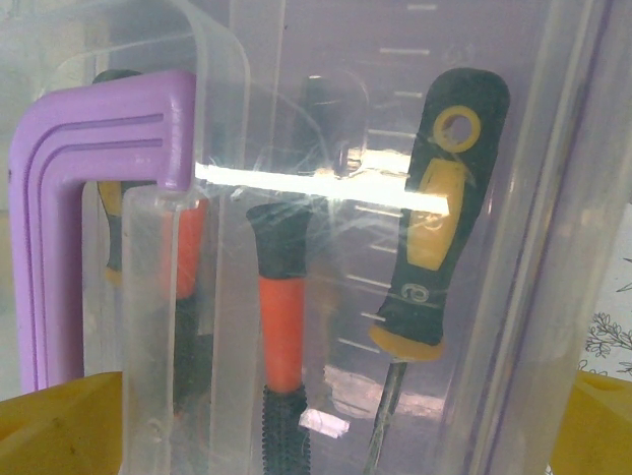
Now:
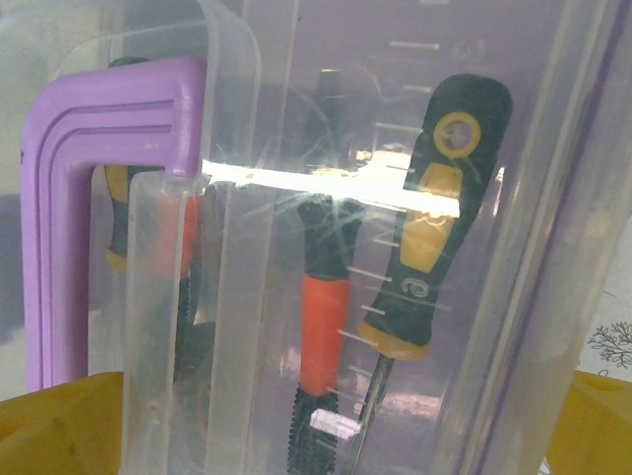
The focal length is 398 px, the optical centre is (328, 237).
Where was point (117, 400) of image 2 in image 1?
on the gripper
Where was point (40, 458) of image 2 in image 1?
on the gripper
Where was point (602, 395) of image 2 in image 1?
on the gripper
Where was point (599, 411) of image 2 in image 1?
on the gripper
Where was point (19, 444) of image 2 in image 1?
on the gripper
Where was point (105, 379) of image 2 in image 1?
on the gripper
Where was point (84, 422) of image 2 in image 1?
on the gripper
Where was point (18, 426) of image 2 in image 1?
on the gripper
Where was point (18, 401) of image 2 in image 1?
on the gripper
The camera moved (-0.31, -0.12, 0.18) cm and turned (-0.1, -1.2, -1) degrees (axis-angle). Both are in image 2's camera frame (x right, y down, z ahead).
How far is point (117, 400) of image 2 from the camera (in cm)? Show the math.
Match in image 1: it moves with the camera, so can't triangulate
Depth ≈ 8.7 cm
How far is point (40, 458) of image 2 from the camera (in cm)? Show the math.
Match in image 1: it moves with the camera, so can't triangulate
Depth ≈ 6.4 cm
